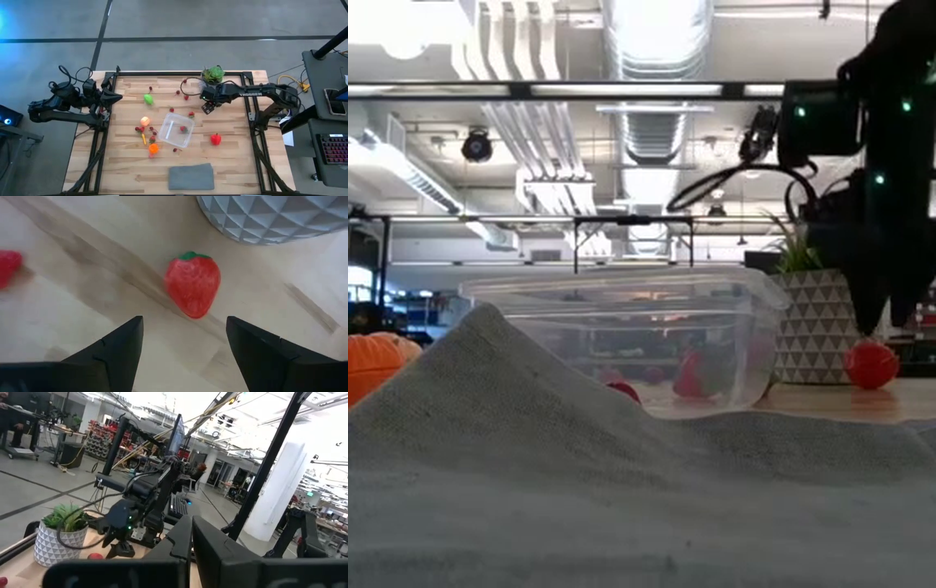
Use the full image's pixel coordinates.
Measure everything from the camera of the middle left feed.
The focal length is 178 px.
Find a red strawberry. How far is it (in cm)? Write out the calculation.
Location: (193, 290)
Endpoints: (180, 308), (202, 254)
Span in pixels = sqrt((202 - 180)**2 + (308 - 254)**2) = 58 px
True span ~ 4.5 cm
Depth = focal length * true span / span in pixels = 178 * 4.5 / 58 = 13.8 cm
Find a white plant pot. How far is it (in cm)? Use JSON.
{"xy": [272, 215], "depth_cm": 9.9}
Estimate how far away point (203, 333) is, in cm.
17.1
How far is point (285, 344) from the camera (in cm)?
7.0
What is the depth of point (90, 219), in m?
0.14
